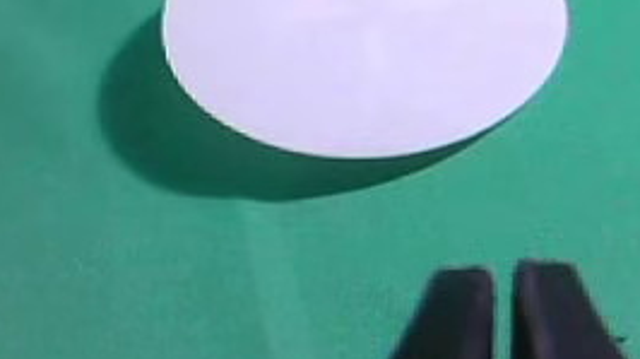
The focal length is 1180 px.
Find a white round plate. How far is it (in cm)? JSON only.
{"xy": [350, 25], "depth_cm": 31.9}
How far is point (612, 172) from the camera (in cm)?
28.1
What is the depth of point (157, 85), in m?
0.32
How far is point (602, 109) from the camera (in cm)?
29.7
